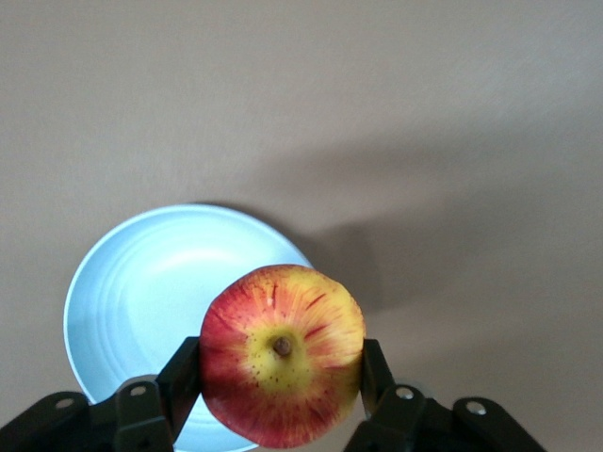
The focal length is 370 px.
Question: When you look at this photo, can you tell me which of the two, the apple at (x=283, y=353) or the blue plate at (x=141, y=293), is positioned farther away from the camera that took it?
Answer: the blue plate

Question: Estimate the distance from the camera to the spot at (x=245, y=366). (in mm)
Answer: 136 millimetres

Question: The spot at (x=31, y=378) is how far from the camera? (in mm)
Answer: 303 millimetres

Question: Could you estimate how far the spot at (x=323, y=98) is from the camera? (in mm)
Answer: 261 millimetres

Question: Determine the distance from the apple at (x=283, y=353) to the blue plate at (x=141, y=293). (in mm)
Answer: 189 millimetres

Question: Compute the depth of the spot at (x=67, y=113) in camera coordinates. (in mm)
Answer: 264 millimetres

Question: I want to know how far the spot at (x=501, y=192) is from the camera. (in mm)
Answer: 273 millimetres

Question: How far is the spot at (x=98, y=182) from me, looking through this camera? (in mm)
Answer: 273 millimetres

